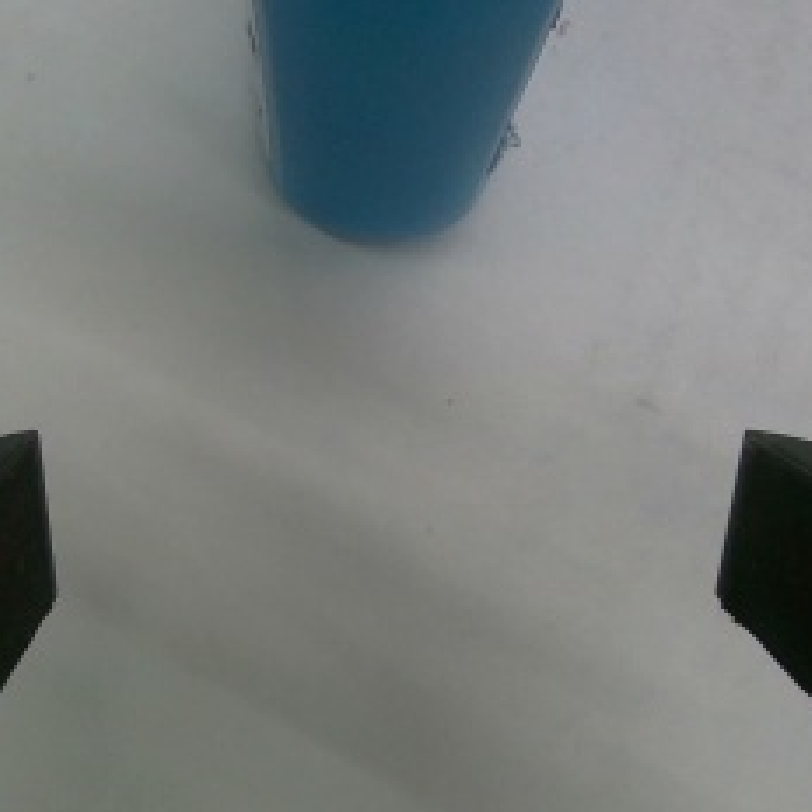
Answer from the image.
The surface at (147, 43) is 0.0 centimetres above the table.
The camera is 14.9 centimetres above the table.
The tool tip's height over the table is 3.6 centimetres.
